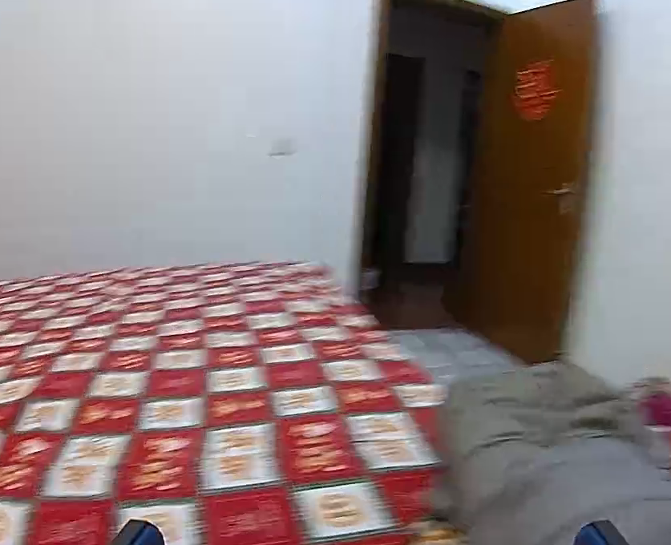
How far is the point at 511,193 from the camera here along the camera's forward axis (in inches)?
99.51

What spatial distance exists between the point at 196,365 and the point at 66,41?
191.2 centimetres

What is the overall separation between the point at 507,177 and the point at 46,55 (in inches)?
94.84

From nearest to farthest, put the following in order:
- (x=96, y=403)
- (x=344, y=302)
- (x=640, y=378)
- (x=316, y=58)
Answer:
(x=96, y=403)
(x=344, y=302)
(x=640, y=378)
(x=316, y=58)

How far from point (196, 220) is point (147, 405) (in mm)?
1680

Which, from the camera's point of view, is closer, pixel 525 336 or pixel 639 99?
pixel 639 99

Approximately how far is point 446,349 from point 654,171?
154.4 centimetres

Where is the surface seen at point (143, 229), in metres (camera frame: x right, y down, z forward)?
(-0.886, -0.229, 2.182)

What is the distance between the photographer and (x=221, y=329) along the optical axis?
1.073 meters

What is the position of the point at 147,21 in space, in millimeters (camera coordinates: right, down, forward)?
(-870, -1220, 1982)

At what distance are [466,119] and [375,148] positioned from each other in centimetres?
88.3

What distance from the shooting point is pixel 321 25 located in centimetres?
226.1

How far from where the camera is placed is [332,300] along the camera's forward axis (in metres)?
1.385

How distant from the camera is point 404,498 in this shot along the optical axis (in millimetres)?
490

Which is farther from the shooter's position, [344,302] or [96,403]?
[344,302]

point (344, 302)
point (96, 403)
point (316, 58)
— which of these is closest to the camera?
point (96, 403)

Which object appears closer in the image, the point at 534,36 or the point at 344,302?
the point at 344,302

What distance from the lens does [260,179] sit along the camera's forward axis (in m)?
2.349

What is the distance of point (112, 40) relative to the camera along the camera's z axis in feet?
6.387

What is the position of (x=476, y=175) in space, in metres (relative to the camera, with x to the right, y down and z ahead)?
(0.820, -0.603, 2.825)

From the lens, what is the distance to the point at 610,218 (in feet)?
6.431

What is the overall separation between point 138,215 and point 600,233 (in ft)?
6.918

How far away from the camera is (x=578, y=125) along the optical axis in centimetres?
202.1
